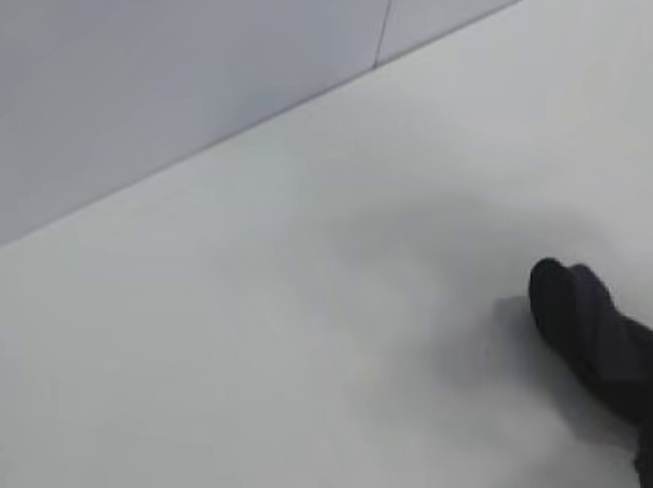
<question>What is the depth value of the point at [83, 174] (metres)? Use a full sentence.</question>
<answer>The camera is separated from the point at [83, 174] by 0.541 metres.</answer>
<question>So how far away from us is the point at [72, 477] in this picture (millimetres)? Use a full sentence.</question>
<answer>In this image, the depth of the point at [72, 477] is roughly 461 millimetres.</answer>
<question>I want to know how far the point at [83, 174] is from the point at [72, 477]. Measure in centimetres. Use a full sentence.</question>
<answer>The 3D distance between the point at [83, 174] and the point at [72, 477] comes to 17.2 centimetres.</answer>
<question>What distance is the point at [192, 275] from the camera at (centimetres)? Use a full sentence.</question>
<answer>The point at [192, 275] appears at a camera distance of 53.9 centimetres.</answer>
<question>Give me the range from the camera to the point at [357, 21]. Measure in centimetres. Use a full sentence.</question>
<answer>The point at [357, 21] has a depth from the camera of 60.2 centimetres.</answer>
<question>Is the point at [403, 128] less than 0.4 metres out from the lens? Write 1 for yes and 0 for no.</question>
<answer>0</answer>
